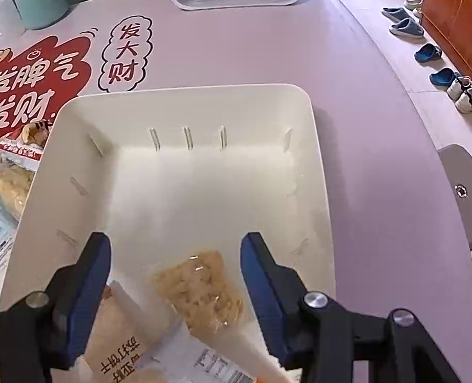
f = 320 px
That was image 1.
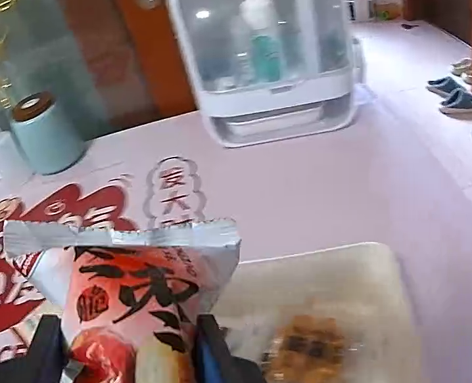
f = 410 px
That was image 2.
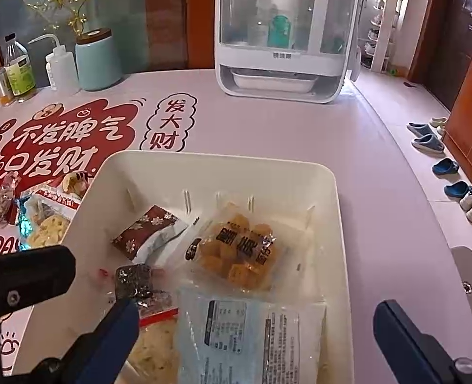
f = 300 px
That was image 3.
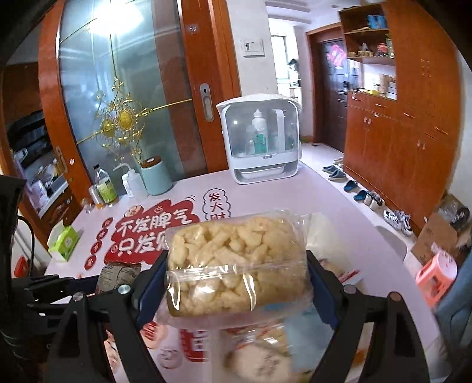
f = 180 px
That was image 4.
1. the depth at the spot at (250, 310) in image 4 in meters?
Approximately 0.083 m.
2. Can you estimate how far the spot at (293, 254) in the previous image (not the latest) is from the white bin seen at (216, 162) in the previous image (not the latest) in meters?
It's about 0.121 m.
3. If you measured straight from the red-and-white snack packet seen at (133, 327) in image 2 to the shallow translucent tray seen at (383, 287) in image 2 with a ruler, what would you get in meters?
My estimate is 0.329 m.
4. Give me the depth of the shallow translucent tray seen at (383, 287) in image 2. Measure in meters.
It's 0.368 m away.
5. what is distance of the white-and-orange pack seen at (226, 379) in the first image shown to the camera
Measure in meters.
0.198 m, roughly.
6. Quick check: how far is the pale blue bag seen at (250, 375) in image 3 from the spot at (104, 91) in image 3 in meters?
My estimate is 0.653 m.
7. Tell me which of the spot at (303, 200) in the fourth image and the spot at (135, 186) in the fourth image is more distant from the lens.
The spot at (135, 186) in the fourth image is the more distant one.
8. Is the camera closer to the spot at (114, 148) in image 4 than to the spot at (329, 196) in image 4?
No
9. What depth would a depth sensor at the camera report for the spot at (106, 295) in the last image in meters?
That's 0.062 m.
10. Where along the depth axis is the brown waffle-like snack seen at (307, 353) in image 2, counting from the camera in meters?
Roughly 0.334 m from the viewpoint.
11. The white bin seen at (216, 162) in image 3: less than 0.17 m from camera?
No
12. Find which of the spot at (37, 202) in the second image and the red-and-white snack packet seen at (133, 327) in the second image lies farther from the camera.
Farther: the spot at (37, 202) in the second image
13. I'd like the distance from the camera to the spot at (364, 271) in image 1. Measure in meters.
0.273 m, roughly.
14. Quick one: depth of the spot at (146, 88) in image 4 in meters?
0.540 m or so.
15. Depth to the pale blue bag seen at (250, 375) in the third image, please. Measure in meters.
About 0.180 m.
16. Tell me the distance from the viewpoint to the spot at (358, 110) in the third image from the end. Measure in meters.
Roughly 0.675 m.
